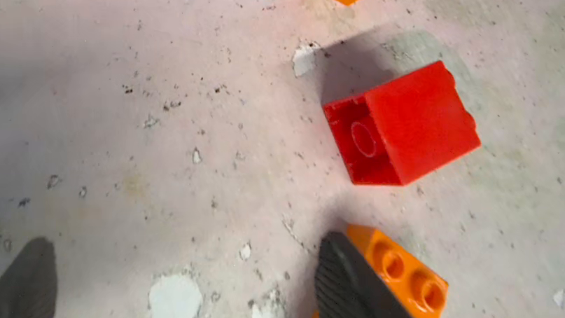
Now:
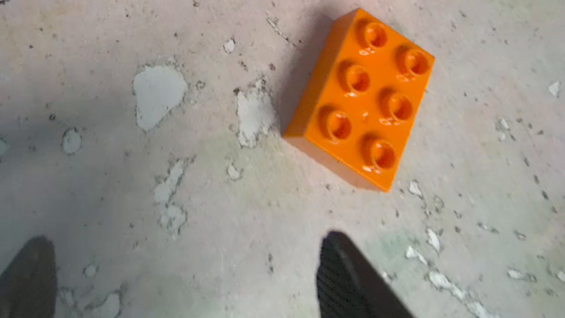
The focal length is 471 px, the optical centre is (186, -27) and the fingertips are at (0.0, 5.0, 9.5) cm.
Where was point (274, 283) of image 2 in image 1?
out of view
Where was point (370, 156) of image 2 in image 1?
out of view
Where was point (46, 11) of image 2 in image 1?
[66, 213]
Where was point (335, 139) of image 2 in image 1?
out of view
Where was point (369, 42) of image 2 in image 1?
[386, 268]
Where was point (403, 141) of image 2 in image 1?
out of view
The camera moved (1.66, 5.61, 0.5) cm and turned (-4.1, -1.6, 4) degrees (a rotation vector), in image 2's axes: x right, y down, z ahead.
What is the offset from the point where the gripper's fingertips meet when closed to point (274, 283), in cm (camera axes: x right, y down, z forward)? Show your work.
Match in image 1: out of view, so can't triangulate
Depth by eye ≈ 15.2 cm
Right of the camera ≈ 2.8 cm
Down from the camera ≈ 9.3 cm
Offset = (right, down, depth) - fingertips = (2.8, 9.3, 15.2) - (0.0, 5.0, 9.5) = (2.8, 4.3, 5.7) cm
Between the fingers? no
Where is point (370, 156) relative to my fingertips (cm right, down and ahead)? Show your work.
Match in image 1: out of view, so can't triangulate
Depth by eye ≈ 14.7 cm
Right of the camera ≈ 5.7 cm
Down from the camera ≈ 5.3 cm
Offset = (right, down, depth) - fingertips = (5.7, 5.3, 14.7) - (0.0, 5.0, 9.5) = (5.7, 0.3, 5.2) cm
Between the fingers? no
